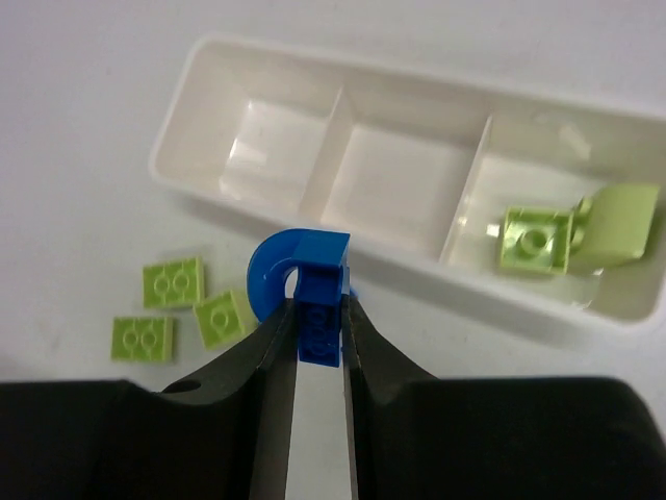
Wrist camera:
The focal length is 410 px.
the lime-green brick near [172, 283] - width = 0.031 m
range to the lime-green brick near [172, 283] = 0.285 m
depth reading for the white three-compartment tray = 0.260 m
